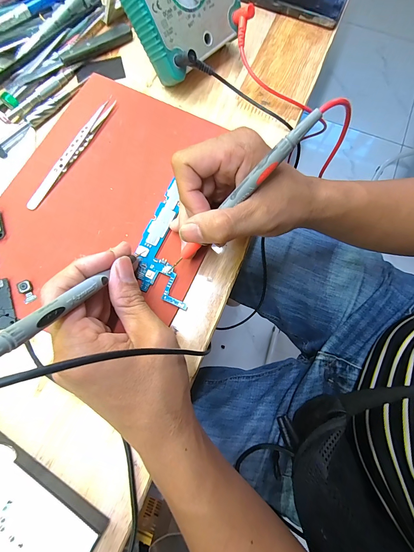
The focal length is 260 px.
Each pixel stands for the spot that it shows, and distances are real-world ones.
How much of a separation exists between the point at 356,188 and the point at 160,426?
23.9 centimetres

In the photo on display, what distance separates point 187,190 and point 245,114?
166 mm

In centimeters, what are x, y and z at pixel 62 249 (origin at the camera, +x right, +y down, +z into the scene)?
(-12.7, -2.3, 23.0)

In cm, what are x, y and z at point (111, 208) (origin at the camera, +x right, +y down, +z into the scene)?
(-8.7, -6.2, 24.0)

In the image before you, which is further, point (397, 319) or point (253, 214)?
point (397, 319)

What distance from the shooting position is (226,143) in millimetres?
167

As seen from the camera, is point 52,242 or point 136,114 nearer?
point 52,242

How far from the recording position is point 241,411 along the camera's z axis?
39.2cm

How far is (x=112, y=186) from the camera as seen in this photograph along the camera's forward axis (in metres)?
0.25

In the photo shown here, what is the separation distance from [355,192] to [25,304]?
0.965ft

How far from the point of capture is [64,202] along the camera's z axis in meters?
0.24

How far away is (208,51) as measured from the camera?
26.4 centimetres

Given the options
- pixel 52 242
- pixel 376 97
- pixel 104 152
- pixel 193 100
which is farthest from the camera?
pixel 376 97

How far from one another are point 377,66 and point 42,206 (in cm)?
173.2

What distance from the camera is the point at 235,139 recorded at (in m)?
0.17

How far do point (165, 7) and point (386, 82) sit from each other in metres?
1.55

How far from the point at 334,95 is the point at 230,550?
5.444 feet

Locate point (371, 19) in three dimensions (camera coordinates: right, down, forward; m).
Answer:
(0.855, -1.331, 1.356)

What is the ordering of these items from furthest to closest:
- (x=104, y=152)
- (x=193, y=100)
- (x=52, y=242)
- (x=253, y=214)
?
(x=193, y=100), (x=104, y=152), (x=52, y=242), (x=253, y=214)

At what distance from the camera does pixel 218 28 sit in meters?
0.26

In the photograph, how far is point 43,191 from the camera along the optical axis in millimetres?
242

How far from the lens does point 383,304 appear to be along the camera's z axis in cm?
35.9
